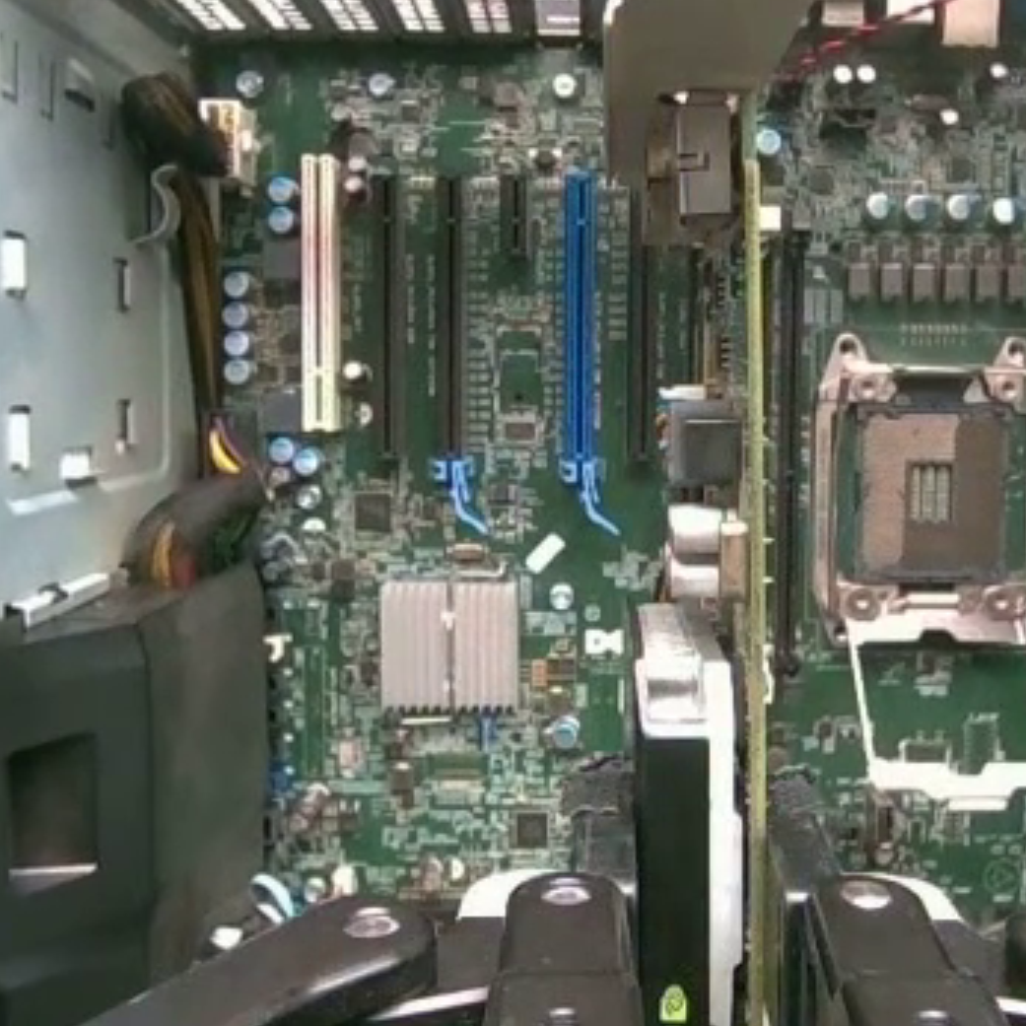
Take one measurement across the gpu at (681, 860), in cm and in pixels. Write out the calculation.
Physical size ≈ 1.1 cm
Endpoints: (636, 862), (739, 858)
Apparent size = sqrt((739 - 636)^2 + (862 - 858)^2) = 103 px
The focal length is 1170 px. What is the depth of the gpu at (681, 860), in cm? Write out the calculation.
Distance from the camera = focal length * physical size / apparent size = 1170 * 1.1 / 103 = 12.5 cm
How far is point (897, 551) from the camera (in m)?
0.383
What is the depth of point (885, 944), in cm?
9.8
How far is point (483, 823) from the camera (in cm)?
38.8
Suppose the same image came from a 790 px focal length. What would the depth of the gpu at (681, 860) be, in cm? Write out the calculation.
Distance from the camera = focal length * physical size / apparent size = 790 * 1.1 / 103 = 8.4 cm
